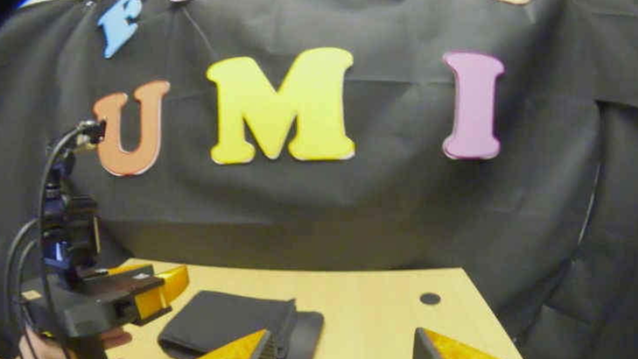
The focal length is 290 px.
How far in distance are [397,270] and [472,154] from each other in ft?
1.381

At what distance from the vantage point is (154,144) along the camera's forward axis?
713 mm

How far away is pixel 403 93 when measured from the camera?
64.2cm

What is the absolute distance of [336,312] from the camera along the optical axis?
1.967 ft

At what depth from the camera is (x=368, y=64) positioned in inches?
25.11

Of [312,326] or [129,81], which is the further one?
[129,81]

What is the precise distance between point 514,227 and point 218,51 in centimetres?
99.4

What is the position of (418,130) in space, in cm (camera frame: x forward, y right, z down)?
(65.2, 23.9, -14.1)

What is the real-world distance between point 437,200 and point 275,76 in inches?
21.26

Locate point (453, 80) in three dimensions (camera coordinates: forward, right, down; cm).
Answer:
(62.4, 33.1, -29.9)

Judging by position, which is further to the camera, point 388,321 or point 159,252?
point 159,252

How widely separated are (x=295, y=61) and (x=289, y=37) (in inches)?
3.31

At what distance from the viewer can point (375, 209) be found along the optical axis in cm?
69.4

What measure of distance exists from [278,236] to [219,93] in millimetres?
460

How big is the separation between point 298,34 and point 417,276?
0.818 m

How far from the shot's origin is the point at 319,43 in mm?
638

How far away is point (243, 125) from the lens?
68.9cm

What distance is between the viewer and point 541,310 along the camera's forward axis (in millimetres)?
641

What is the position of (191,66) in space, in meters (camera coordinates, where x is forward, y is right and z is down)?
(0.671, -0.353, -0.365)

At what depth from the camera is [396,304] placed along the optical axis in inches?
24.25
